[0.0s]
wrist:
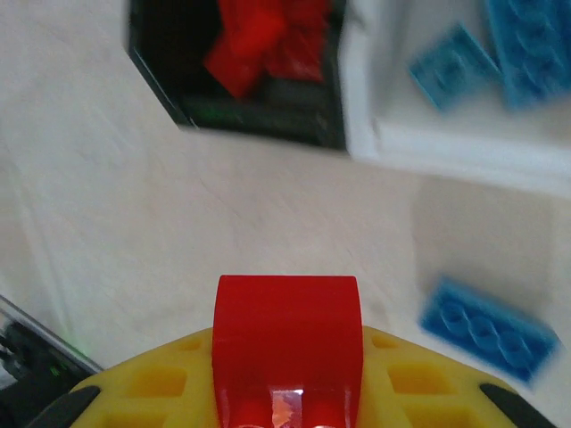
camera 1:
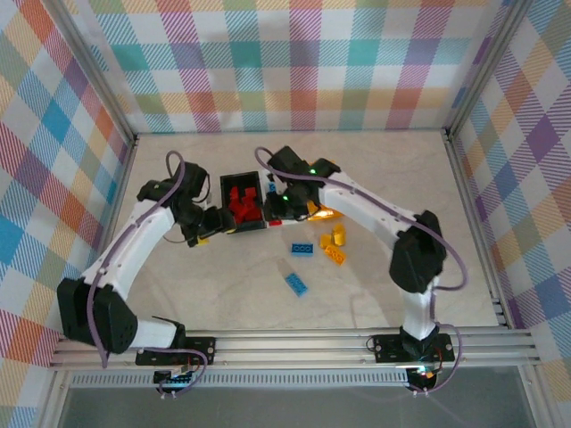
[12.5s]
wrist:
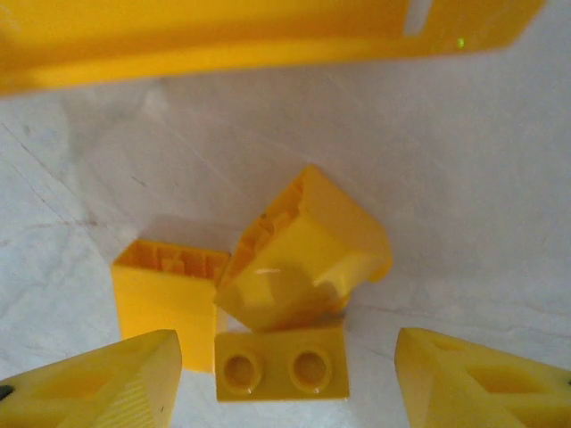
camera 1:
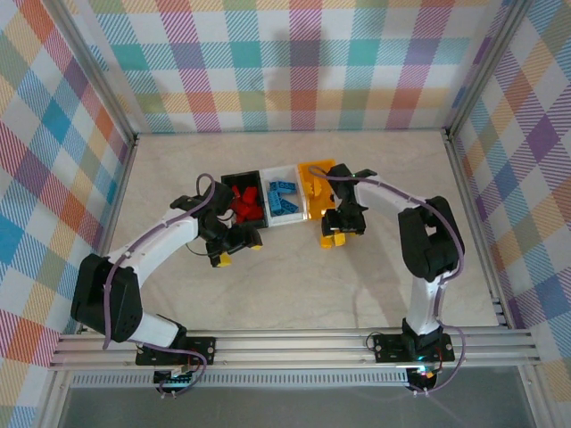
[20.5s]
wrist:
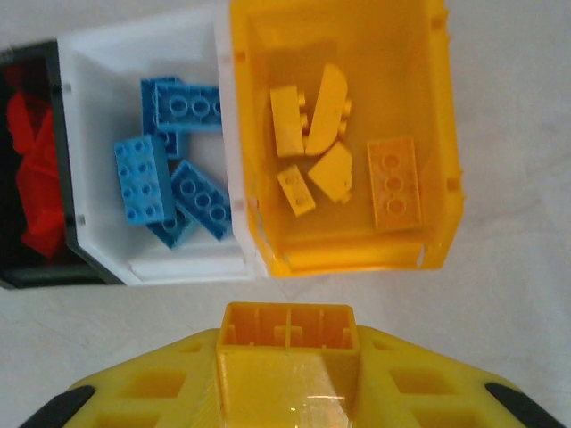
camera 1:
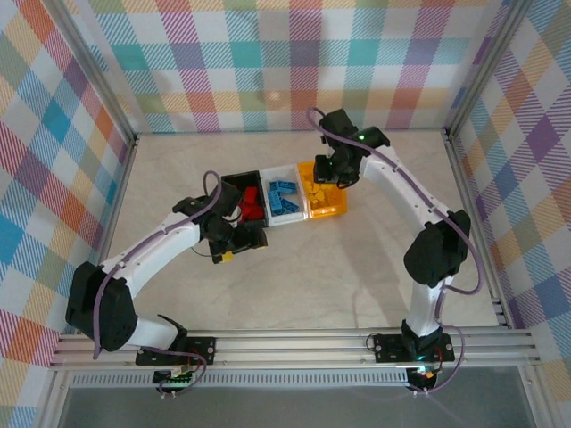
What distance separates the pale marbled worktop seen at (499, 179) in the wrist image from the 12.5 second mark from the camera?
3.6 inches.

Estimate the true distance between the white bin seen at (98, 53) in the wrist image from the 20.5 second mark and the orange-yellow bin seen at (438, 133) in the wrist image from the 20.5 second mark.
8.9 inches.

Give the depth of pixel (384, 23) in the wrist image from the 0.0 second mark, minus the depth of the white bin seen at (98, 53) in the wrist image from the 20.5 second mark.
-3.4 inches.

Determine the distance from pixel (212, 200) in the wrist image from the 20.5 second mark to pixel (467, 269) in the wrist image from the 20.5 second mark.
8.0 inches.

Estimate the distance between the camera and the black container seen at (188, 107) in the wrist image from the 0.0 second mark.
8.7 inches.

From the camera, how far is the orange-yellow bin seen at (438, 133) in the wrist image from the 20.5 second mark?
7.5 inches.

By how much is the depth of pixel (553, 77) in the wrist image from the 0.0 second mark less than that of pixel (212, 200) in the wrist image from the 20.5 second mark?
4.5 inches.

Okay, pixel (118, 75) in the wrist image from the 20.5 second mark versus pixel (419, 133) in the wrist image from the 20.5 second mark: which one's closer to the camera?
Pixel (419, 133) in the wrist image from the 20.5 second mark.

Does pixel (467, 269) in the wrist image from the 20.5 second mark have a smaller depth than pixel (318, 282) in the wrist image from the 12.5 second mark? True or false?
False.

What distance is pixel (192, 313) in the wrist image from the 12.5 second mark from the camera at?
4.0 inches.

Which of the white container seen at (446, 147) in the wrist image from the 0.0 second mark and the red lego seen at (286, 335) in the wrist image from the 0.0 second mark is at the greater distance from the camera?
The white container.

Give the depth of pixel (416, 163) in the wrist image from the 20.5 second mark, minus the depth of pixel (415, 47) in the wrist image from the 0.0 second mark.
1.8 inches.

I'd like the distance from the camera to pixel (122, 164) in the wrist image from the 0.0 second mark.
12.1 inches.

